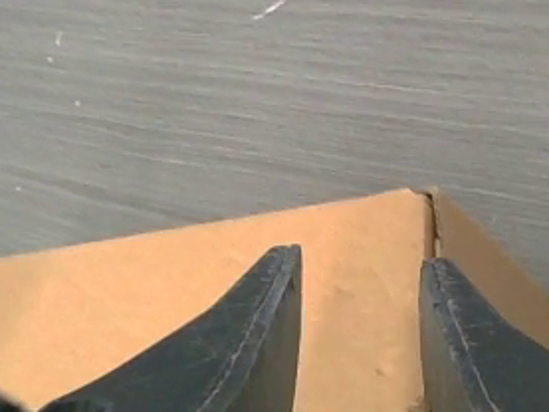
Point column 36, row 319 sits 10.3 inches from the camera.
The camera sees point column 165, row 96 at a depth of 20.7 inches.
As for point column 452, row 323 and point column 127, row 335, the farther away is point column 127, row 335.
Relative to the camera, point column 308, row 185 sits at a depth of 17.6 inches.
Relative to the camera, point column 211, row 121 sits at a depth of 19.6 inches.
Going straight from point column 165, row 96 to point column 246, row 300 covers 16.7 inches.
Measured point to point, point column 452, row 323 and point column 308, row 185 are 13.5 inches apart.
